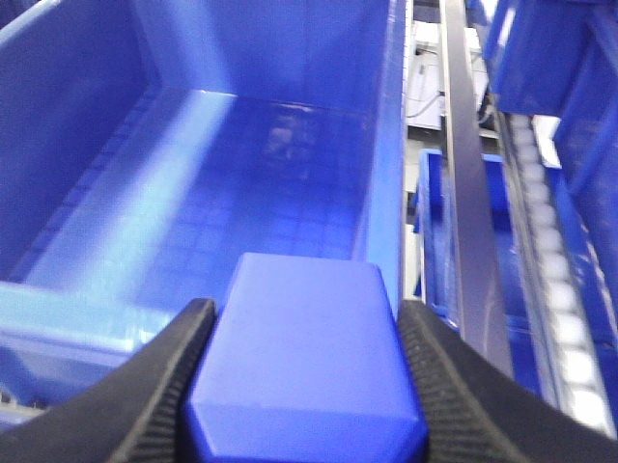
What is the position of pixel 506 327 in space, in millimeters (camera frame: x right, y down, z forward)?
(165, 95, 407)

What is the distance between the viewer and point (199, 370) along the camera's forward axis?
0.088 metres

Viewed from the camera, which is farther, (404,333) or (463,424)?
(404,333)

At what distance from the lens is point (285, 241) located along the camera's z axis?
484 mm

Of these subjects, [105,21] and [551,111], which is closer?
[105,21]

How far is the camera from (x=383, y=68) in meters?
0.420

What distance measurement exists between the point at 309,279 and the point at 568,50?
59.8 centimetres

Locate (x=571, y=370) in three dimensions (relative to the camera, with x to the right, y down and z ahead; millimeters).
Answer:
(223, 133, 415)

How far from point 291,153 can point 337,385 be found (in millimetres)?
514

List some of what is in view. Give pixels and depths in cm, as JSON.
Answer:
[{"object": "steel divider", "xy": [463, 193], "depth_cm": 52.1}, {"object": "bright blue block", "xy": [304, 357], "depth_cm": 8.9}]

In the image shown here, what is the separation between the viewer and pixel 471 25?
84.9 centimetres

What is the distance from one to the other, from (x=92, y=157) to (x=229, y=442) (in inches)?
21.58

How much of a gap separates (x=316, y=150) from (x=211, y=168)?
0.422 ft

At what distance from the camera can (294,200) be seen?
0.528 metres

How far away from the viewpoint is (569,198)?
59.1 centimetres

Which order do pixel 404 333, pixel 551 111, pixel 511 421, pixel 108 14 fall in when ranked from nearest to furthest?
pixel 511 421
pixel 404 333
pixel 108 14
pixel 551 111

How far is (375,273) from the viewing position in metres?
0.136

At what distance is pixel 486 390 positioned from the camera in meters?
0.075
